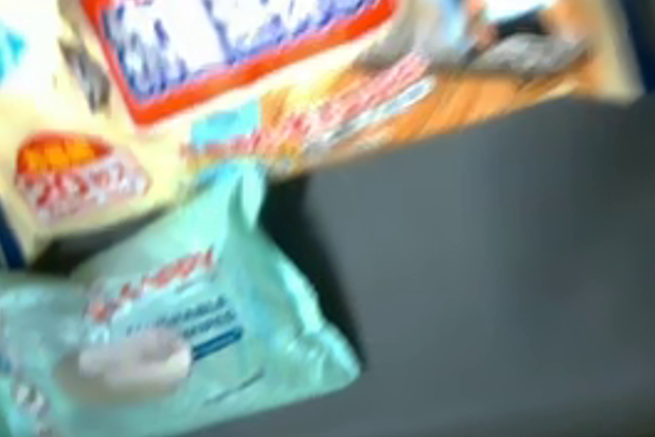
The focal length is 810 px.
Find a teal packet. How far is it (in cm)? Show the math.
Location: (110, 358)
Endpoints: (108, 248), (175, 433)
Apparent size = √((175 - 108)² + (433 - 248)²) = 197 px
Physical size ≈ 6.4 cm
Distance = focal length × physical size / apparent size = 810 × 6.4 / 197 = 26.3 cm
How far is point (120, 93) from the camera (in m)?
0.234
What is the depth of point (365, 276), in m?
0.270
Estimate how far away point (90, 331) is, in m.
0.254
